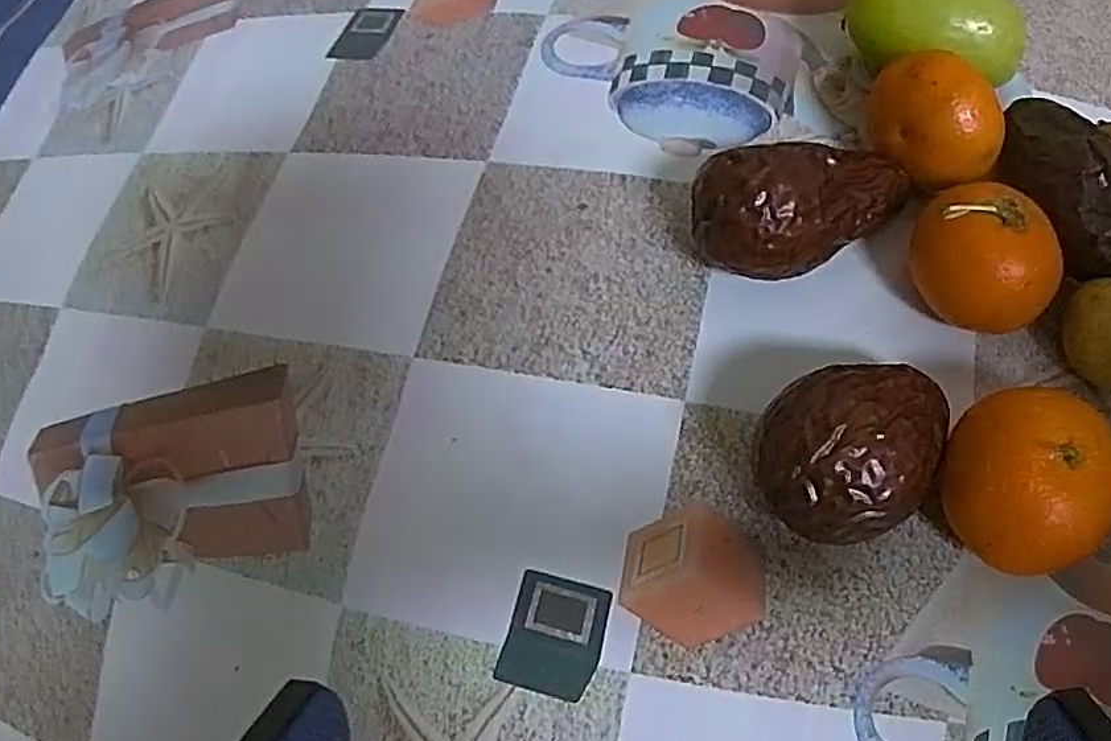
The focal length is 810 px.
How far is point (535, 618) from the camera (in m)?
0.16
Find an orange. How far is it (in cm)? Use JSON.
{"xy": [1032, 482], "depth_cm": 13.9}
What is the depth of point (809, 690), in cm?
15.5
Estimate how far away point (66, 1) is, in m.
0.25
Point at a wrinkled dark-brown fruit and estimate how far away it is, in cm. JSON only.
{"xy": [851, 453], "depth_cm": 14.5}
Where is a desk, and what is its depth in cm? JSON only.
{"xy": [455, 262], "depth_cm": 19.2}
